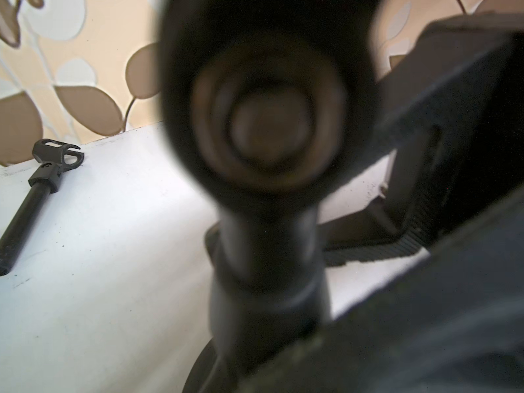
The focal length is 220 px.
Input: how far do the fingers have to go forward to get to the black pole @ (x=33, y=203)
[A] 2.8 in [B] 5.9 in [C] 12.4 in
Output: B
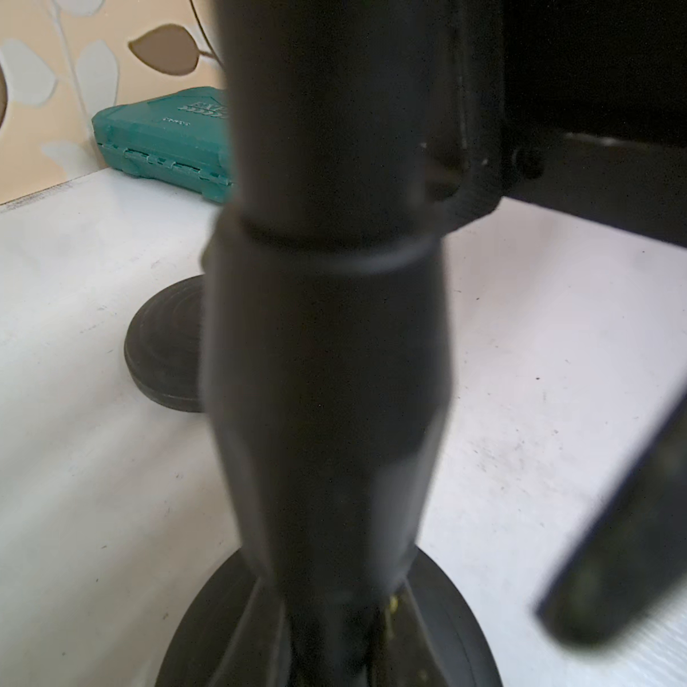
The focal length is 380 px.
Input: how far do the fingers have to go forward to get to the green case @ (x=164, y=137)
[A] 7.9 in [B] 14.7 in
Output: B
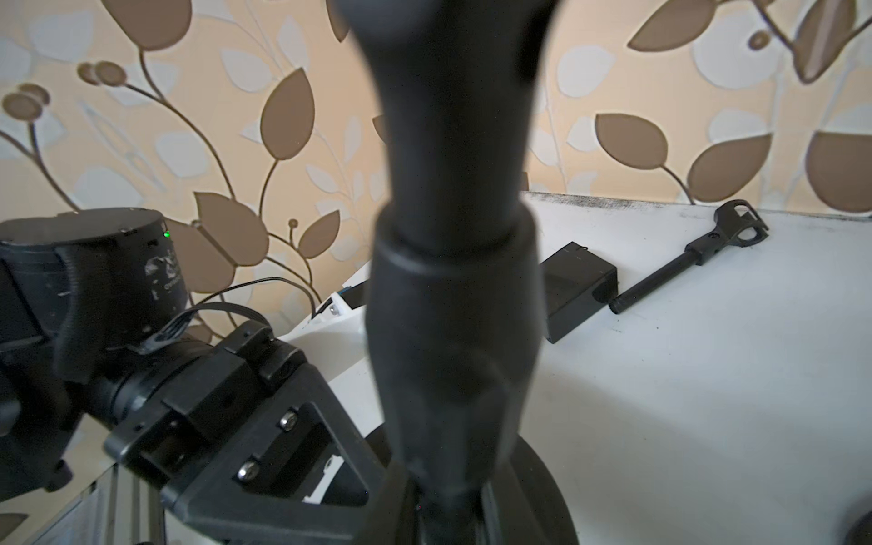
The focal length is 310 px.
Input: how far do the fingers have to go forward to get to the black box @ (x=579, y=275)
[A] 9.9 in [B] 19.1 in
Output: A
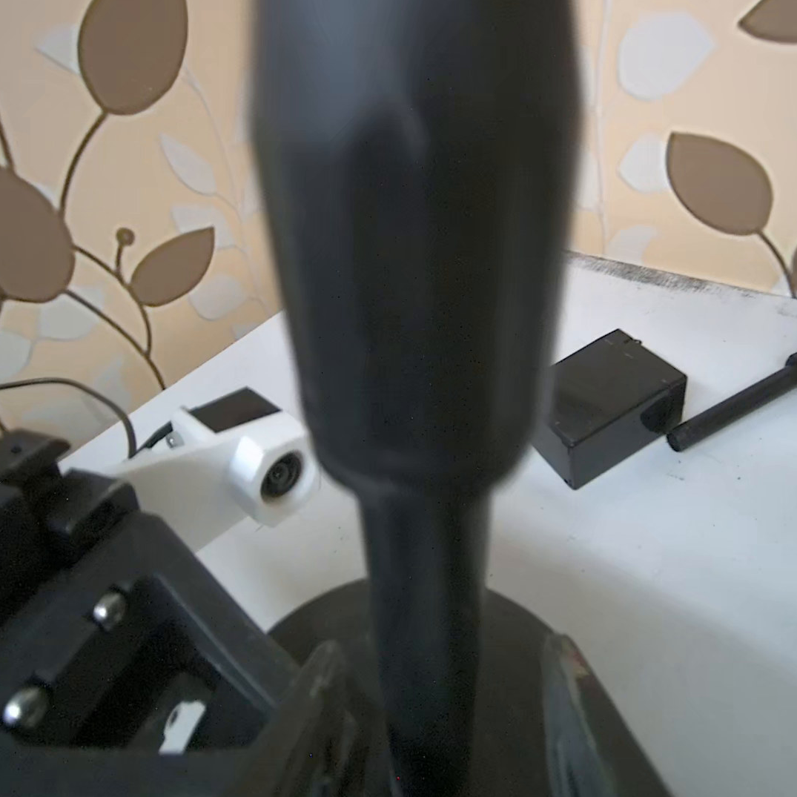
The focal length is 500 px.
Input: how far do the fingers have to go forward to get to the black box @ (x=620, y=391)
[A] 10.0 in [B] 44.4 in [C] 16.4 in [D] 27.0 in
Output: A
